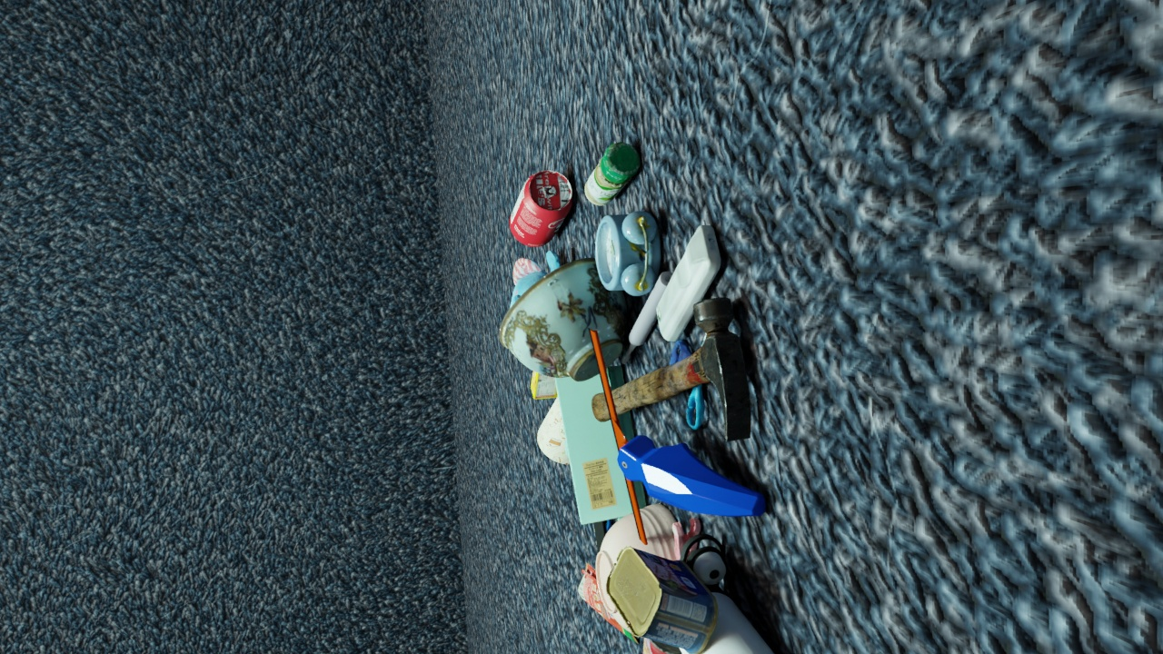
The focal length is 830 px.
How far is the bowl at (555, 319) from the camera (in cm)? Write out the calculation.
Opposite edges: (528, 368), (621, 297)
Physical span across the view ~ 13.8 cm
Span in the image = sqrt((621 - 528)**2 + (368 - 297)**2) = 117 px
Depth = focal length * physical span / span in the image = 830 * 13.8 / 117 = 97.9 cm
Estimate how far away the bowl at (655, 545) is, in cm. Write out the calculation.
Opposite edges: (669, 509), (605, 607)
Physical span across the view ~ 12.9 cm
Span in the image = sqrt((669 - 605)**2 + (607 - 509)**2) = 117 px
Depth = focal length * physical span / span in the image = 830 * 12.9 / 117 = 91.5 cm
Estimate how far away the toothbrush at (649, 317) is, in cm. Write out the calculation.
Opposite edges: (670, 272), (624, 363)
Physical span across the view ~ 11.2 cm
Span in the image = sqrt((670 - 624)**2 + (363 - 272)**2) = 102 px
Depth = focal length * physical span / span in the image = 830 * 11.2 / 102 = 91.1 cm
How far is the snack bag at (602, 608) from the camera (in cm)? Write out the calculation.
Opposite edges: (587, 564), (633, 640)
Physical span across the view ~ 11.7 cm
Span in the image = sqrt((633 - 587)**2 + (640 - 564)**2) = 89 px
Depth = focal length * physical span / span in the image = 830 * 11.7 / 89 = 109.1 cm
